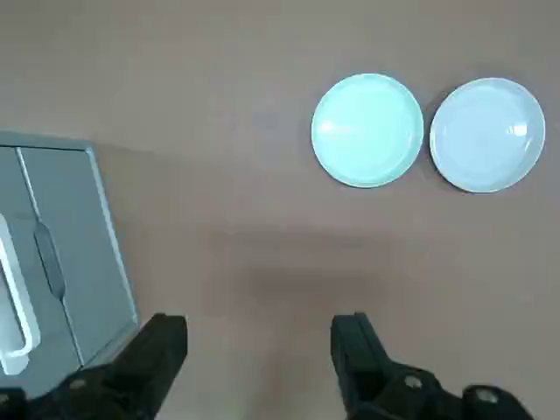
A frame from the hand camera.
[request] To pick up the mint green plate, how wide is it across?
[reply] 184 mm
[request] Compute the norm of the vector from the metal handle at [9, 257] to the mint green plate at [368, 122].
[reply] 528 mm
